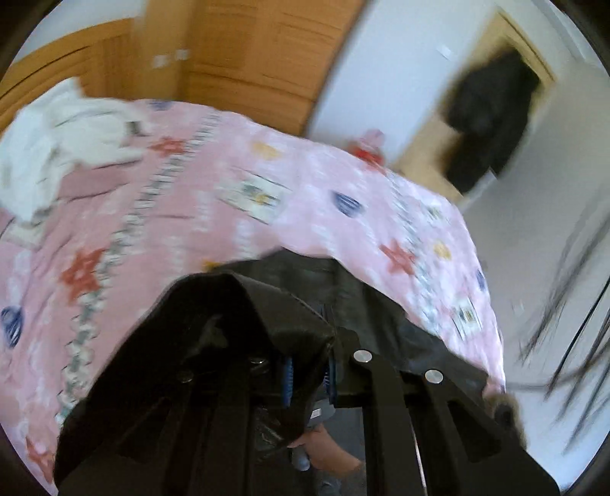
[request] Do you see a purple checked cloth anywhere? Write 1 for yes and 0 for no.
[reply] 0
